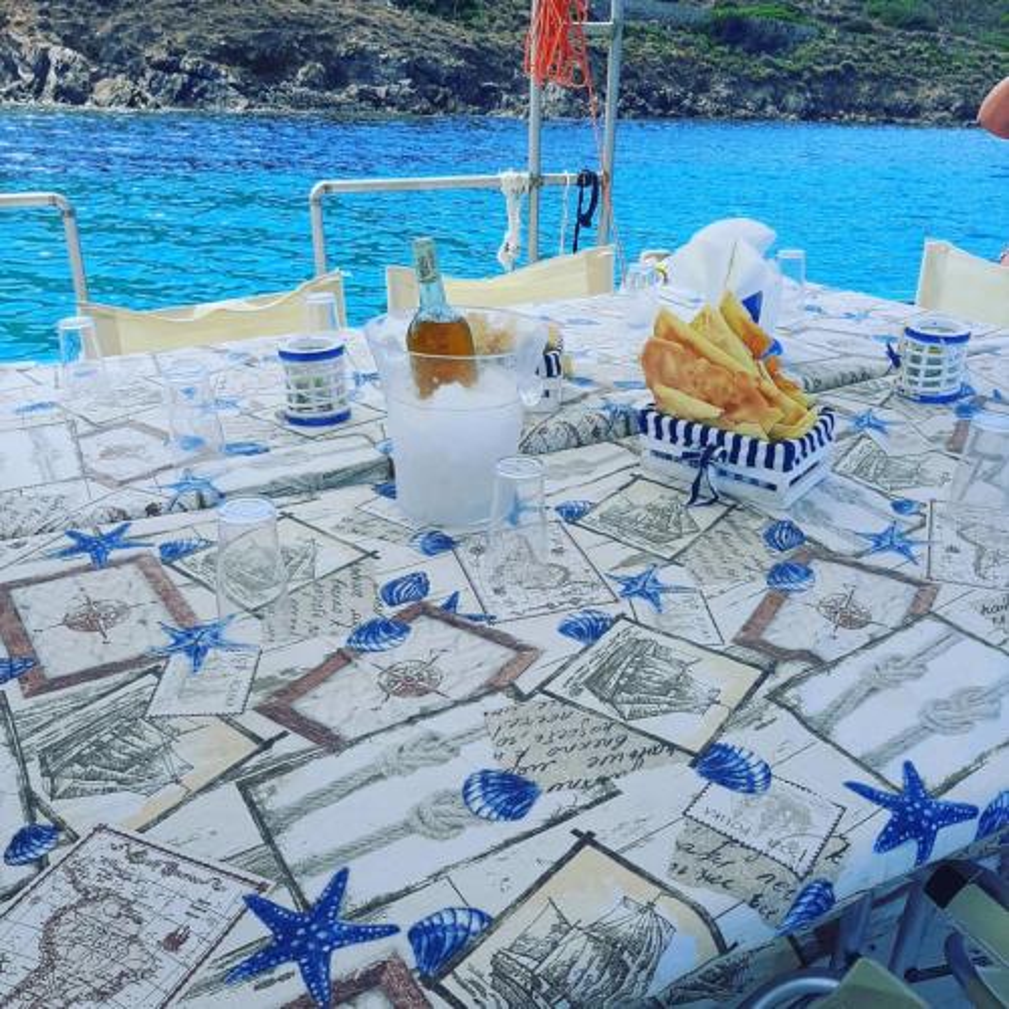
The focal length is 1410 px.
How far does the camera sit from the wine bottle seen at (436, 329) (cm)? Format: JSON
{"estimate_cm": 153.3}
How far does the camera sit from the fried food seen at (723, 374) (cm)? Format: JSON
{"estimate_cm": 156.9}
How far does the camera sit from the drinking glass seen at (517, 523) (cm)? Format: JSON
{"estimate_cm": 139.3}
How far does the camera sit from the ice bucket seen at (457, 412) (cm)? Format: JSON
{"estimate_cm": 146.4}
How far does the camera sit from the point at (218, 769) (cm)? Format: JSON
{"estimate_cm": 115.0}
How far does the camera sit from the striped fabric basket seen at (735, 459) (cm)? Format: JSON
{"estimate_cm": 155.2}
